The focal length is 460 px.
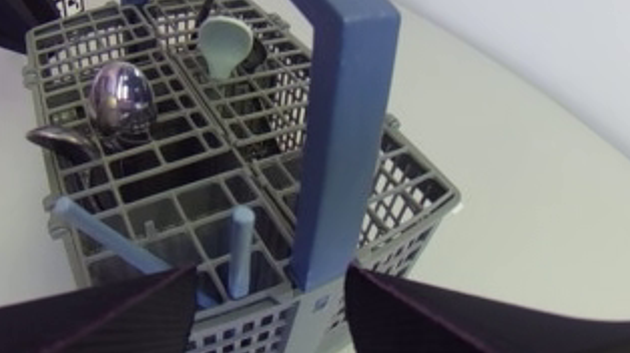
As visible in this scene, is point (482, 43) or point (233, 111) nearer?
point (233, 111)

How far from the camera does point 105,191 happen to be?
157 mm

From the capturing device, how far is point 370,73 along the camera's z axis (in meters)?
0.10

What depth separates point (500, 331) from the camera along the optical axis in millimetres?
69

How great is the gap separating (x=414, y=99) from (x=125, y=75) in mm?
331

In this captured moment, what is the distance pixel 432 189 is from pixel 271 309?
0.09m

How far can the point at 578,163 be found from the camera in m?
0.42

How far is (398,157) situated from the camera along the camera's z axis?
0.20m

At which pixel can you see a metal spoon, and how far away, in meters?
(119, 99), 0.170 meters

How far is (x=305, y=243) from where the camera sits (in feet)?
0.43

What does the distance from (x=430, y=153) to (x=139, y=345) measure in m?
0.34

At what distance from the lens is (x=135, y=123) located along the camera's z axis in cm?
17.6

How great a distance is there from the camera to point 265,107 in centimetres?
21.1

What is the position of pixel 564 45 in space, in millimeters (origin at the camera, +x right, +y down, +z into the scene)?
(308, -155, 482)

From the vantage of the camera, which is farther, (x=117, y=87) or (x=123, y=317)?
(x=117, y=87)

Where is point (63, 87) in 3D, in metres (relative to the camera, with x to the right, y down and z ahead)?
(-0.122, -0.043, 0.195)

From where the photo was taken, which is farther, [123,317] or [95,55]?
[95,55]
